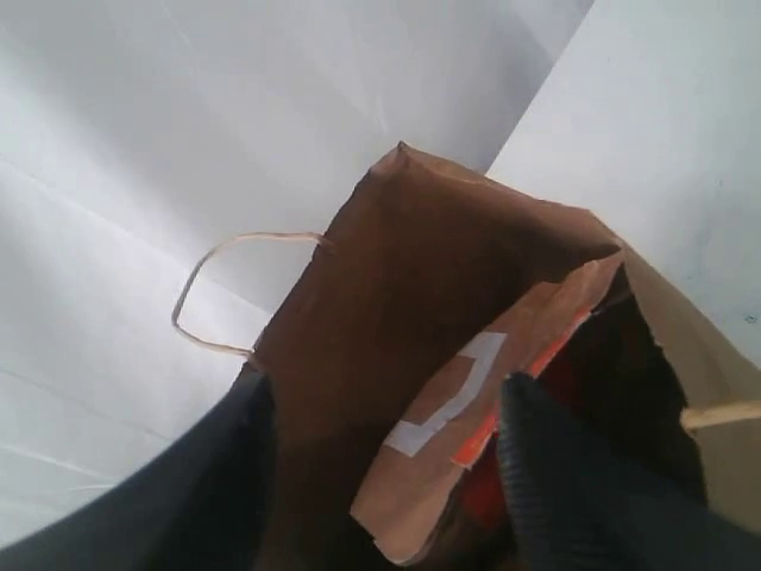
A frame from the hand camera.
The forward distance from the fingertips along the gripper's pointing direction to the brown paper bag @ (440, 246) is 21 centimeters.
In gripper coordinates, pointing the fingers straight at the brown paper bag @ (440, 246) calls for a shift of 3 centimeters right and 4 centimeters down.
